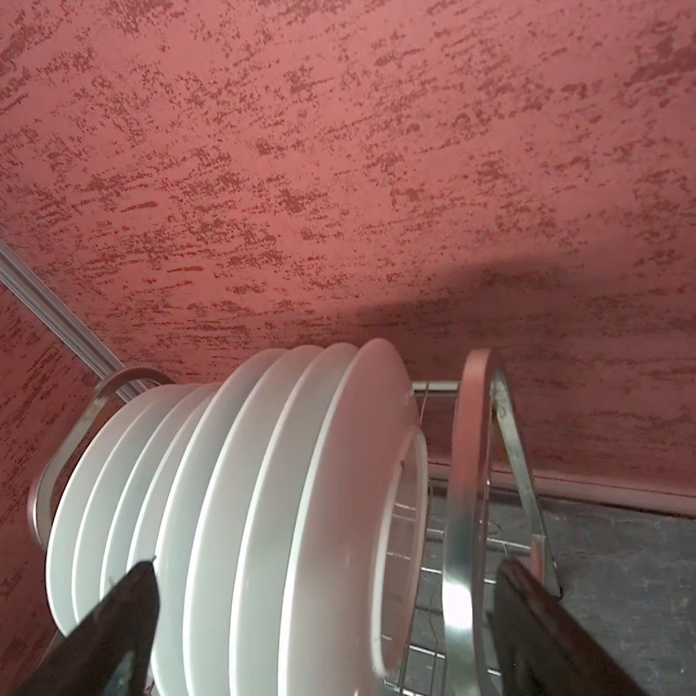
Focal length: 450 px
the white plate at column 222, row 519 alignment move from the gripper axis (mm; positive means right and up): (-43, -67)
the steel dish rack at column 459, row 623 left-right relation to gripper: right
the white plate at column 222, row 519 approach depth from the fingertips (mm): 80
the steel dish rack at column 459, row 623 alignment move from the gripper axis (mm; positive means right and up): (57, -90)
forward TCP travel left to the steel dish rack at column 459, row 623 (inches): 2
